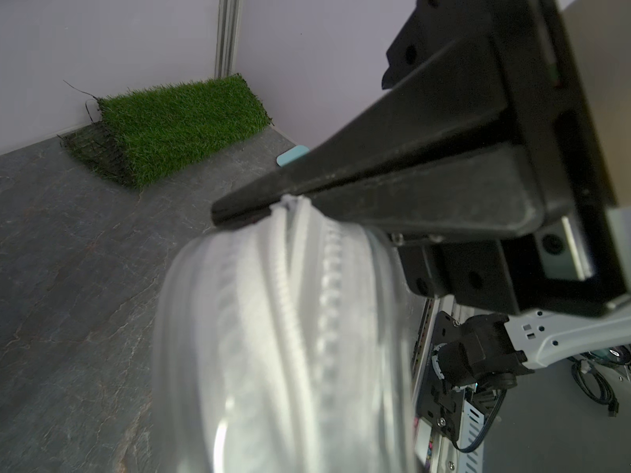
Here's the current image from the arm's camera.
Input: Which is closer to the camera if you compare the spot at pixel (x=96, y=213) and the spot at pixel (x=45, y=270)?
Output: spot at pixel (x=45, y=270)
Input: Distance, the spot at pixel (x=17, y=305) to the spot at pixel (x=92, y=149)? (Unit: centimeters) Just the number.
Output: 25.2
Input: How far away from the viewer does the spot at pixel (x=64, y=352) sit? (Unit: centimeters) Just the number.
Output: 30.0
Input: how far apart the spot at pixel (x=45, y=270) and the spot at pixel (x=64, y=352)
(Unit: centimeters) Just the number.
Output: 10.9
